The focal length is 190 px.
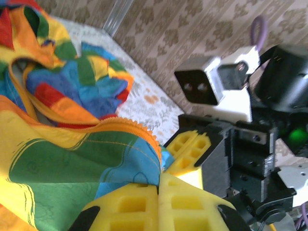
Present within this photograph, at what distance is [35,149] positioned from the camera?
3.93 inches

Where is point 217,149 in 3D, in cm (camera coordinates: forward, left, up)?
(15.3, -5.1, -2.8)

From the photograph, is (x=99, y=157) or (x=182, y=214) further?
(x=99, y=157)

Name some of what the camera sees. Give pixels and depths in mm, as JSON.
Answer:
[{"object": "jacket", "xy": [72, 163], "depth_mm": 93}]

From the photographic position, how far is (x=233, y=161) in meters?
0.179

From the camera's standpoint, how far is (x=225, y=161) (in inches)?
6.40

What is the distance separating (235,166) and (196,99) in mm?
74

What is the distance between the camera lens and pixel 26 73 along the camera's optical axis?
1.096 ft

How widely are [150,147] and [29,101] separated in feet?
0.789

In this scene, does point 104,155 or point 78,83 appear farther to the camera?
point 78,83

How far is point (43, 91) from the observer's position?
0.253 metres

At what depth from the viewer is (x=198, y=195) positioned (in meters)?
0.070

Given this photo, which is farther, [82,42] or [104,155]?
[82,42]

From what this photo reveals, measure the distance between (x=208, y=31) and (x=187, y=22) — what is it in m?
0.086

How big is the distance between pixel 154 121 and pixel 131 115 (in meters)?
0.076

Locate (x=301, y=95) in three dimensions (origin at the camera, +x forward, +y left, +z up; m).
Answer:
(0.192, -0.150, 0.021)

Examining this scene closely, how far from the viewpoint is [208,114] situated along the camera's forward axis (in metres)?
0.205

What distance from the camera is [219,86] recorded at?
162 millimetres
